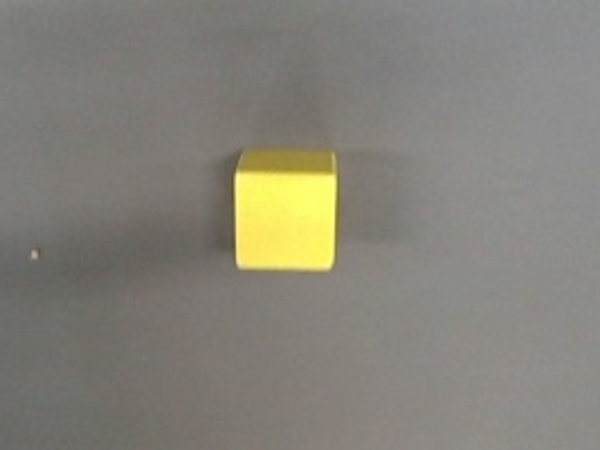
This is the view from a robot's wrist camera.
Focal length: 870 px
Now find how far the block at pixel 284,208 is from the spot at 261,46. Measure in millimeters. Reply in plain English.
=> The distance from the spot at 261,46 to the block at pixel 284,208 is 85 mm.
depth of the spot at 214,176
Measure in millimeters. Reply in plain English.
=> By my estimate, the spot at 214,176 is 471 mm from the camera.
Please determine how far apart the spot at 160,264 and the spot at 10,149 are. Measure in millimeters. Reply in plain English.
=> Between the spot at 160,264 and the spot at 10,149, the distance is 101 mm.
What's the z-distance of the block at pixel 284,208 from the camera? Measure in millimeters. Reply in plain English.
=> The z-distance from the camera to the block at pixel 284,208 is 427 mm.
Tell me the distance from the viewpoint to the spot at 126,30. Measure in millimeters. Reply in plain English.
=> The camera sees the spot at 126,30 at a depth of 448 mm.
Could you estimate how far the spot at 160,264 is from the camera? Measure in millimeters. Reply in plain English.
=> The distance between the lens and the spot at 160,264 is 490 mm.
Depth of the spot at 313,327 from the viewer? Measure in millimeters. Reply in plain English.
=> The estimated depth of the spot at 313,327 from the camera is 498 mm.
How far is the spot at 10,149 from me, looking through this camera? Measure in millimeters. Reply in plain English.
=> The spot at 10,149 is at a depth of 471 mm.
